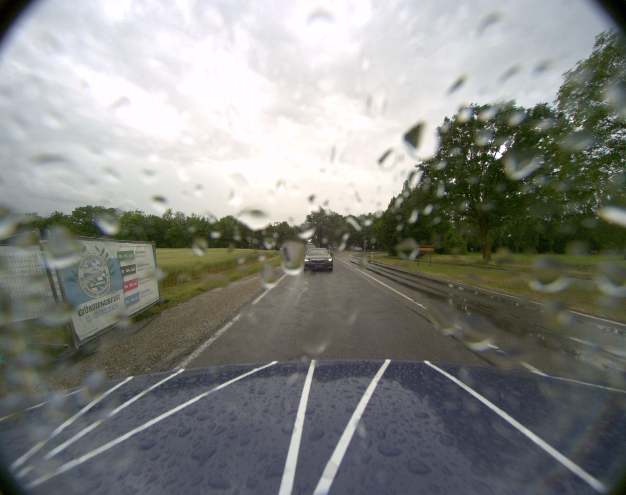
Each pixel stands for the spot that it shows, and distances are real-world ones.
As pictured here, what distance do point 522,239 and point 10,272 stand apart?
366 ft

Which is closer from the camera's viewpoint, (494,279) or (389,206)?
(494,279)

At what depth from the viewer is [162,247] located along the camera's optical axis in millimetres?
76025

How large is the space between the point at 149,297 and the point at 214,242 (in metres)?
75.4

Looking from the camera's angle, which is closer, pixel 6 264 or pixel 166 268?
pixel 6 264

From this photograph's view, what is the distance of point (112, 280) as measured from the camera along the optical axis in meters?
4.60

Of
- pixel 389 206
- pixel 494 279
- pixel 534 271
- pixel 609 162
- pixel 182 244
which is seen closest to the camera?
pixel 609 162

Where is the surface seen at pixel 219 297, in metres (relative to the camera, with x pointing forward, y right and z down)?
(8.24, -3.54, 1.77)

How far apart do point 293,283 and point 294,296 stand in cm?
256

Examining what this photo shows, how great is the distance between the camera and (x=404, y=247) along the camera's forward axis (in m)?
32.9

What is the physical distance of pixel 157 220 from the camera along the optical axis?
250 feet

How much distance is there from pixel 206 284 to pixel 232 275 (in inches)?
131

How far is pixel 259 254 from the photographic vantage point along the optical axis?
29.1m

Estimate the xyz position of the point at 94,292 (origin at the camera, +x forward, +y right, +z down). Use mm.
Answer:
(4101, -4093, 785)

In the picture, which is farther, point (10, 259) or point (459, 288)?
point (459, 288)

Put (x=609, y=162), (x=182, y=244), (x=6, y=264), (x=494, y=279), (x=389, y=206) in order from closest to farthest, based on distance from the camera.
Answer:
1. (x=6, y=264)
2. (x=609, y=162)
3. (x=494, y=279)
4. (x=389, y=206)
5. (x=182, y=244)

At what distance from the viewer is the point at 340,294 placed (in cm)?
775

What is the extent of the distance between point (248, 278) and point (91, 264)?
8.70 meters

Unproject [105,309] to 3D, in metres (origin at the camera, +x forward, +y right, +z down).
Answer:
(4.29, -4.08, 1.16)

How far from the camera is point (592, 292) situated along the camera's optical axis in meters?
8.24

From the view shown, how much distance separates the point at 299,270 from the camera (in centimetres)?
1553

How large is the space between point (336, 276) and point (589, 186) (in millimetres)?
11922

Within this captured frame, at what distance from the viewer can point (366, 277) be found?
11642mm
